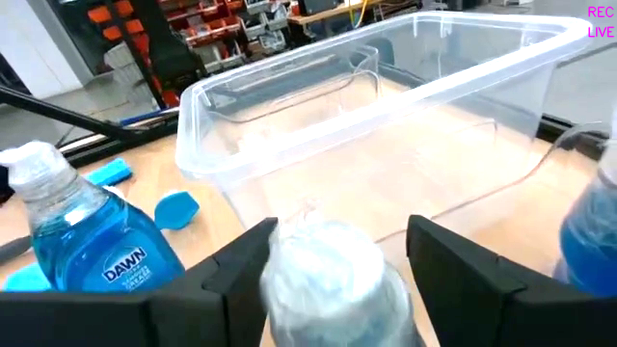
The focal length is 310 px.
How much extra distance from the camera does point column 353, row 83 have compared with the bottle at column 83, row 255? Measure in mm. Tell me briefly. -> About 126 millimetres further away.
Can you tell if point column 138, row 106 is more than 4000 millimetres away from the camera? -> no
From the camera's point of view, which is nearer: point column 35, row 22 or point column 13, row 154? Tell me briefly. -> Point column 13, row 154, it seems.
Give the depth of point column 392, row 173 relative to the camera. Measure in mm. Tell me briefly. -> Roughly 188 millimetres.
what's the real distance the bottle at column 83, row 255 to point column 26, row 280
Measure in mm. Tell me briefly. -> 197 millimetres
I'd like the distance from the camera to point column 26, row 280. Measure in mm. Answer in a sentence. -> It's about 324 millimetres away.
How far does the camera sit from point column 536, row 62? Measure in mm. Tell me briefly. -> Estimated at 167 millimetres.
